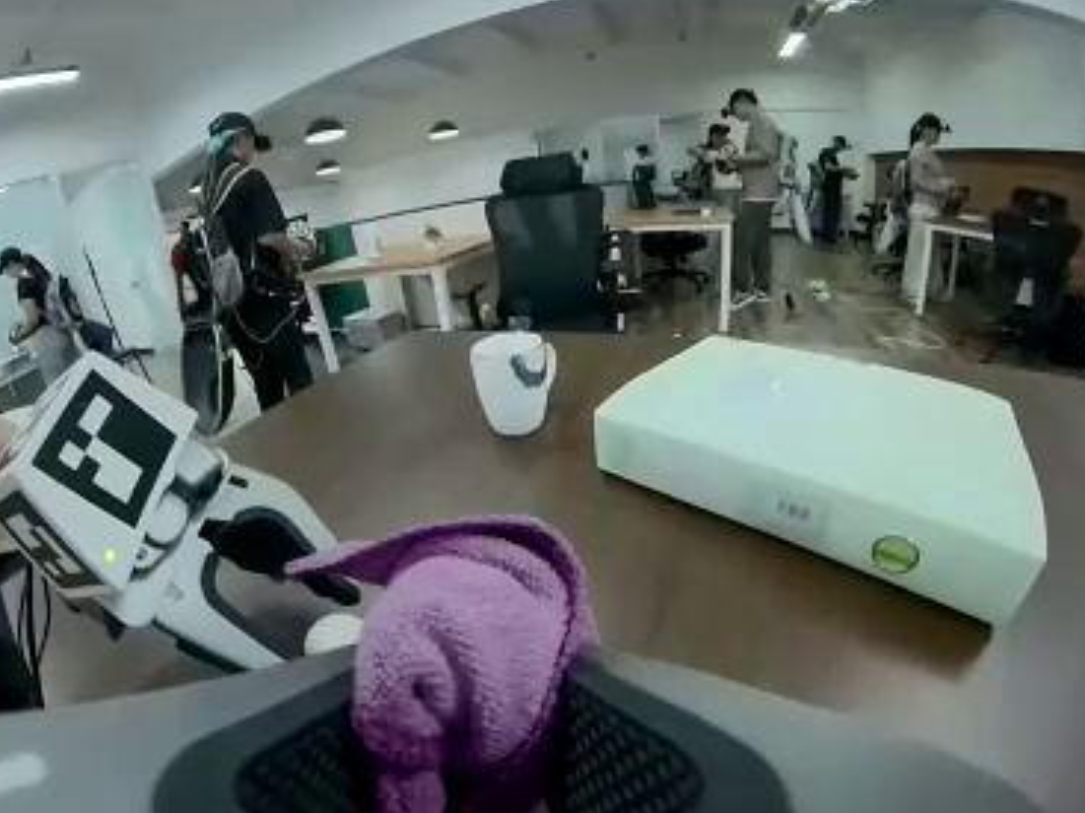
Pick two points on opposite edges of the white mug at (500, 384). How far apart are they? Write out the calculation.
Real span: about 7.8 cm
Endpoints: (474, 384), (551, 384)
Span in the image = 551 - 474 = 77 px
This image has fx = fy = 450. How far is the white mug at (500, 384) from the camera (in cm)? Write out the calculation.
Depth = focal length * real span / span in the image = 450 * 7.8 / 77 = 45.6 cm
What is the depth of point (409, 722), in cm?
7.4
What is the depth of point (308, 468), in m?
0.483
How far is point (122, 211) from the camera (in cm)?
408.3
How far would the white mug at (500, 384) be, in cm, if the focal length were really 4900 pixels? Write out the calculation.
Depth = focal length * real span / span in the image = 4900 * 7.8 / 77 = 496.4 cm
